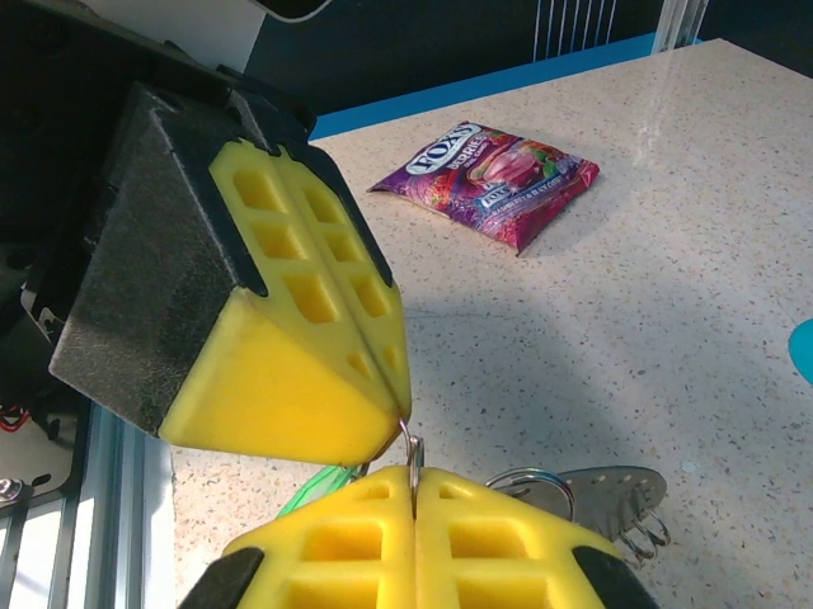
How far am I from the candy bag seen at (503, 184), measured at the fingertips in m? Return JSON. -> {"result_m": 0.358}
